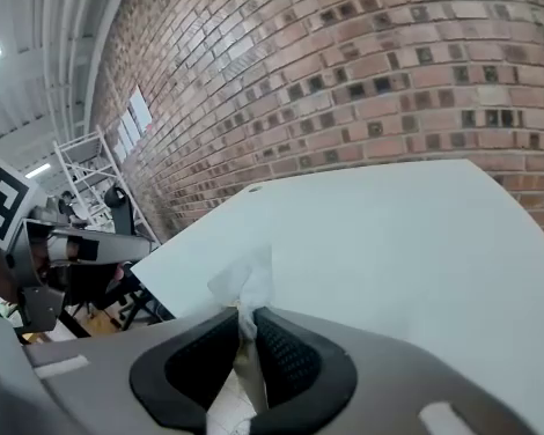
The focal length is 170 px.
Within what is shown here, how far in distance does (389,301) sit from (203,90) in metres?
0.936

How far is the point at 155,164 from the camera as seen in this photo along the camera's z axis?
46.74 inches

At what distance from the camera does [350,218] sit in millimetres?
307

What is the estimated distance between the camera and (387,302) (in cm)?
15.3

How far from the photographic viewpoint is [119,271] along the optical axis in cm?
15.5

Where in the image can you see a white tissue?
(239,279)

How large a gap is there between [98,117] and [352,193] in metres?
2.840

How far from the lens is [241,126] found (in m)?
0.682

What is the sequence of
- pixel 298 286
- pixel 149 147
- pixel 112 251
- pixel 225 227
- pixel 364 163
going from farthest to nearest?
pixel 149 147
pixel 364 163
pixel 225 227
pixel 298 286
pixel 112 251

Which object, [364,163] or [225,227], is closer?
[225,227]

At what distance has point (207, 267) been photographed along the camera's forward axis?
295mm

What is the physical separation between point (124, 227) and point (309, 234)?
142.4 cm

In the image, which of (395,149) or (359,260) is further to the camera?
(395,149)

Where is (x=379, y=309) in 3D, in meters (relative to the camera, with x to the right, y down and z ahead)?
(0.108, 0.088, 0.150)

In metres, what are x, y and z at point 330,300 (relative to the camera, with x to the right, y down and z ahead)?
(0.065, 0.089, 0.178)

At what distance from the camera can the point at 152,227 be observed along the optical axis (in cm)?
203.6

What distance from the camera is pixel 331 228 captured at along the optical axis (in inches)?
11.71

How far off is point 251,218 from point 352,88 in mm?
481
